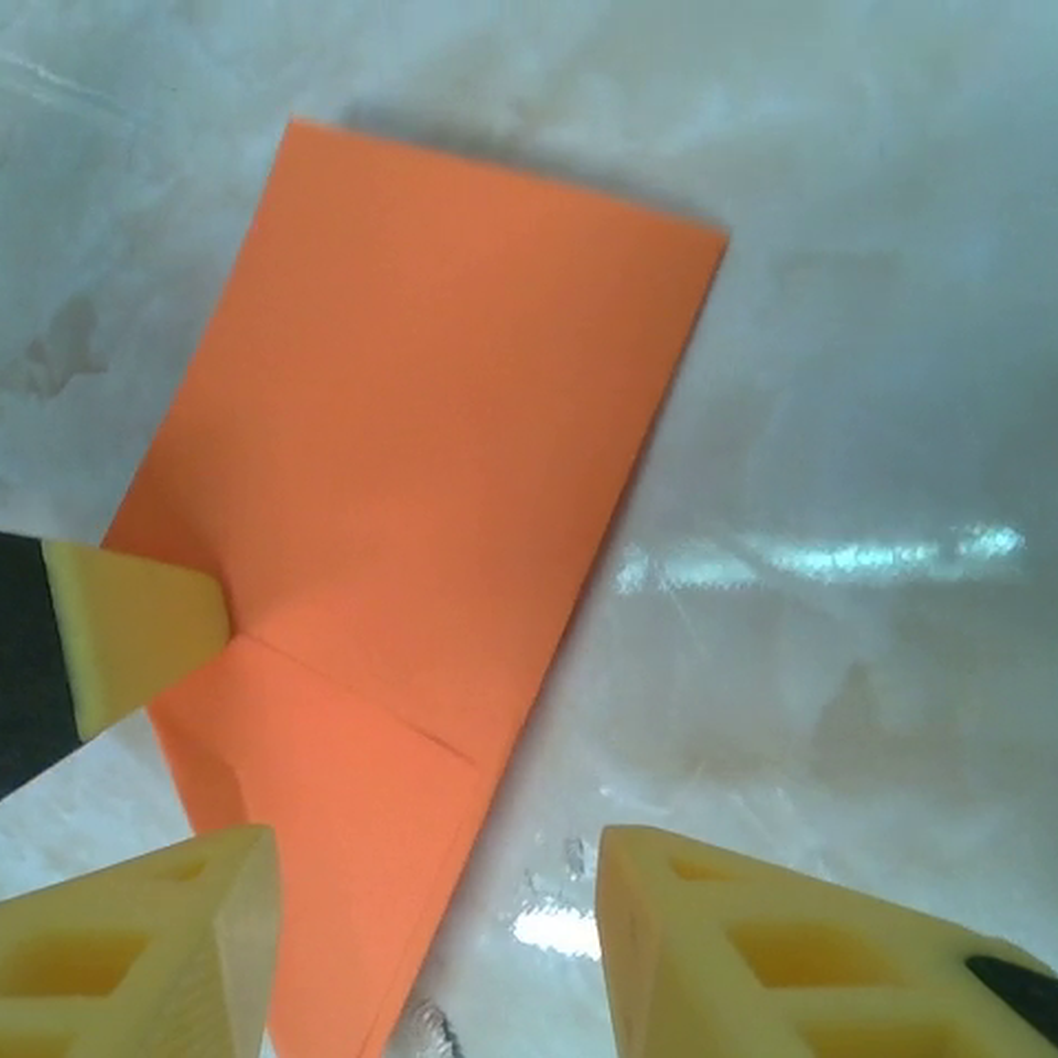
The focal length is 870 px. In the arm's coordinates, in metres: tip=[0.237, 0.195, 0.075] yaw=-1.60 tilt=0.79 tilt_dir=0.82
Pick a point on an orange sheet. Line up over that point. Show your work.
Orange sheet: pixel (397, 441)
Spot straight below the gripper: (680, 754)
Offset right in the picture ≈ -0.052 m
Offset up in the picture ≈ 0.058 m
Picture right, in the arm's axes = (cos(yaw), sin(yaw)) = (cos(-1.60), sin(-1.60)) = (-0.029, -1.000)
Picture up, in the arm's axes = (-sin(yaw), cos(yaw)) = (1.000, -0.029)
Move = offset right * picture right + offset up * picture up = -0.052 * (-0.029, -1.000) + 0.058 * (1.000, -0.029) = (0.060, 0.050) m
New position = tip + move = (0.237, 0.195) + (0.060, 0.050) = (0.297, 0.245) m
Distance to move = sqrt(0.060^2 + 0.050^2) = 0.078 m
Lined up before the move (within 0.02 m)? 0.078 >= 0.02, so no
